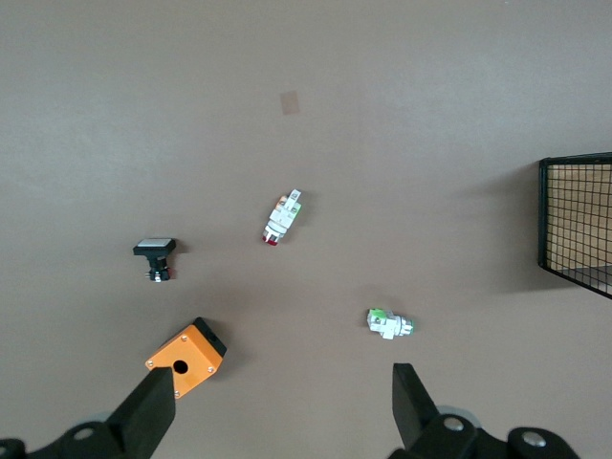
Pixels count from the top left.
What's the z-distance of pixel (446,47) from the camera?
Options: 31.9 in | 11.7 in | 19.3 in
19.3 in
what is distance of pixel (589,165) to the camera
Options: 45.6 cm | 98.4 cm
45.6 cm
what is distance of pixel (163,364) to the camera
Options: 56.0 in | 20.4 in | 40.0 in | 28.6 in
20.4 in
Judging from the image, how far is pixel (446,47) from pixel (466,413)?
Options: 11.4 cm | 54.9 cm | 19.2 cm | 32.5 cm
54.9 cm
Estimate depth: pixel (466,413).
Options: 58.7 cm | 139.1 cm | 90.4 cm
58.7 cm
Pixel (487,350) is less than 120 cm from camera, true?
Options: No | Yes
Yes
